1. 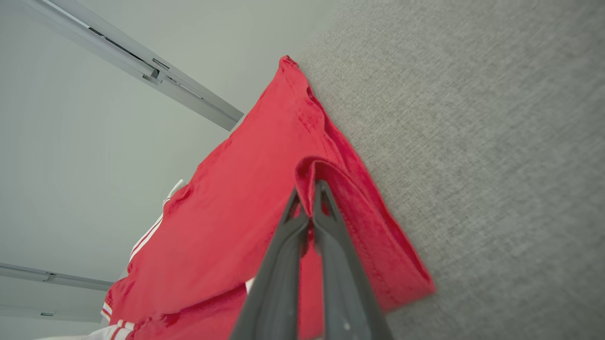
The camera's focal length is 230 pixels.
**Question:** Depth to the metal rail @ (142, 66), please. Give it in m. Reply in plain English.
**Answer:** 0.529 meters, roughly.

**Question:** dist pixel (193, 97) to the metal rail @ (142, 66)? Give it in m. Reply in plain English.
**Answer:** Roughly 0.126 meters.

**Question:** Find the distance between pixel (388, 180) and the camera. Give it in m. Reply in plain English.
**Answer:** Pixel (388, 180) sits about 0.111 meters away.

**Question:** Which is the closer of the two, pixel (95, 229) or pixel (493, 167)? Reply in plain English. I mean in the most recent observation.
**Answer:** Looks like pixel (493, 167).

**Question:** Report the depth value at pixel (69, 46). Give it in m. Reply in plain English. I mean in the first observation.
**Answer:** About 0.471 meters from the camera.

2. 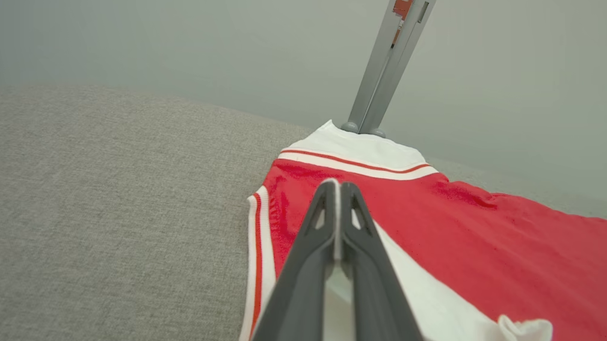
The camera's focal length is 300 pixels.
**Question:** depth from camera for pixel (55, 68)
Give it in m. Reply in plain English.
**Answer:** About 0.617 meters from the camera.

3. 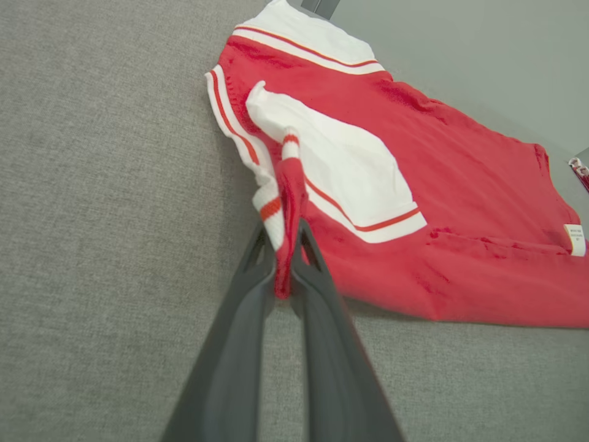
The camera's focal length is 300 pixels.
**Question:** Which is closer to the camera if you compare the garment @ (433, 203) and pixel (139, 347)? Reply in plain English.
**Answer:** Pixel (139, 347) is closer to the camera.

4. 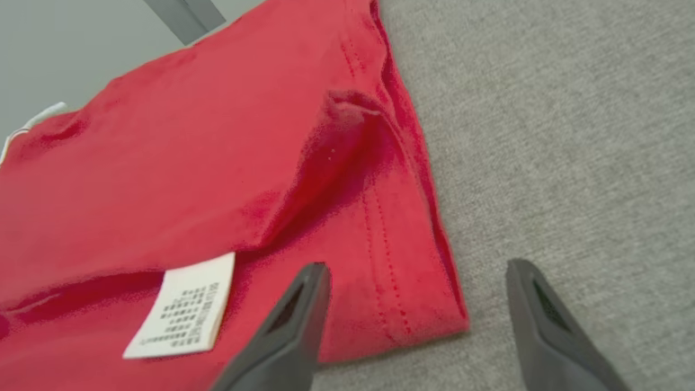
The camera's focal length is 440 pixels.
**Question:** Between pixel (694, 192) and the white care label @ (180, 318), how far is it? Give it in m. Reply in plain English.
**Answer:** Approximately 0.147 meters.

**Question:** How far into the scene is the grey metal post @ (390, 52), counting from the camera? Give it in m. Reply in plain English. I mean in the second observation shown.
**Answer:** The depth is 0.548 meters.

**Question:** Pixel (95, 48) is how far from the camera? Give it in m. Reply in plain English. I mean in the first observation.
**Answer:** 0.484 meters or so.

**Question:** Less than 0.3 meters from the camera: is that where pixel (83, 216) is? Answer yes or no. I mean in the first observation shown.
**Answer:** no

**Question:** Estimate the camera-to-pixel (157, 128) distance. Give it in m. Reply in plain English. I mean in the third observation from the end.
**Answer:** Its depth is about 0.264 meters.

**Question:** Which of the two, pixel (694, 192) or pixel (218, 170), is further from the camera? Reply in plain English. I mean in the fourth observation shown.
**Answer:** pixel (218, 170)

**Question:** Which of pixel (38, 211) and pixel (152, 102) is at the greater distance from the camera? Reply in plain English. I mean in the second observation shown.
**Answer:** Pixel (152, 102), it's more distant.

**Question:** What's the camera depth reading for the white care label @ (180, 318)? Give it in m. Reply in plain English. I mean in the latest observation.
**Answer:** Somewhere near 0.142 meters.

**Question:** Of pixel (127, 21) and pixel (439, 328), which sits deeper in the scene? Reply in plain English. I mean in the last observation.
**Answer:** Probably pixel (127, 21).

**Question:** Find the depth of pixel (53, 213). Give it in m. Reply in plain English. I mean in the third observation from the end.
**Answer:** The camera is 0.177 meters from pixel (53, 213).

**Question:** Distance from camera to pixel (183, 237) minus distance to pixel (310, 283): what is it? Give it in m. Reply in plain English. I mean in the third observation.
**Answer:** 0.077 meters farther.

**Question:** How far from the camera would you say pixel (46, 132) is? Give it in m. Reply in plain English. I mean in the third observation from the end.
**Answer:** The depth is 0.234 meters.

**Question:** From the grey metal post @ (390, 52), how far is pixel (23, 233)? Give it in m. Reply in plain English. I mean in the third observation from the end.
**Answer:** They're about 0.563 meters apart.

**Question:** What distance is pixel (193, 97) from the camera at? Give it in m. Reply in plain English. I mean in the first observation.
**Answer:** 0.602 meters or so.

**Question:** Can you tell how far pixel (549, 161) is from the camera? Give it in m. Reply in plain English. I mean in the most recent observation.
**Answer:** Its depth is about 0.120 meters.

